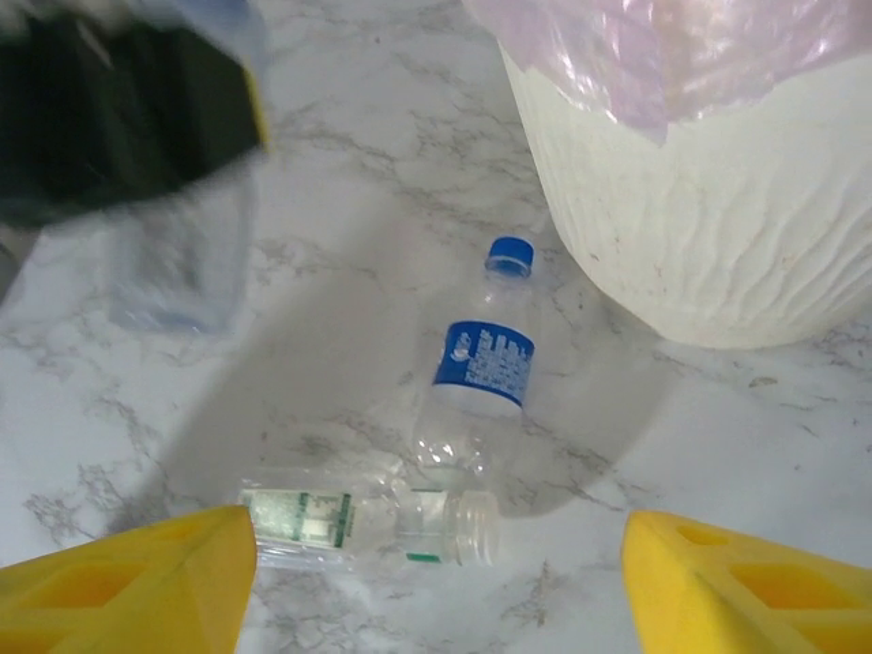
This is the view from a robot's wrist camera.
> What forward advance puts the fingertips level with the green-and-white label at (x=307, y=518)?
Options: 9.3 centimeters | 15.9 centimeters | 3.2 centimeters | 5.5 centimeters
15.9 centimeters
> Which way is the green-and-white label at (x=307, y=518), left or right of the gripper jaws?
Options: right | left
left
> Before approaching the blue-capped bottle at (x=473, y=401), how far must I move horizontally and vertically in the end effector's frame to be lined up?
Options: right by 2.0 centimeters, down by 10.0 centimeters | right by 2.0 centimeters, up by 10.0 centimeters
right by 2.0 centimeters, down by 10.0 centimeters
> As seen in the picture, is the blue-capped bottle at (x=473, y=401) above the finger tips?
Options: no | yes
yes
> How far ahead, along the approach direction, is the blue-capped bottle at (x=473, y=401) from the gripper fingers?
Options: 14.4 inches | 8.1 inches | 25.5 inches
8.1 inches
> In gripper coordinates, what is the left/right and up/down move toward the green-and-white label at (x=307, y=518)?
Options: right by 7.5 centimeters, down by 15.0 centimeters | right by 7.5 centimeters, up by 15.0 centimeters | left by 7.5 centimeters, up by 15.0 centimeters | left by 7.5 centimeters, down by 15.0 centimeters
left by 7.5 centimeters, down by 15.0 centimeters
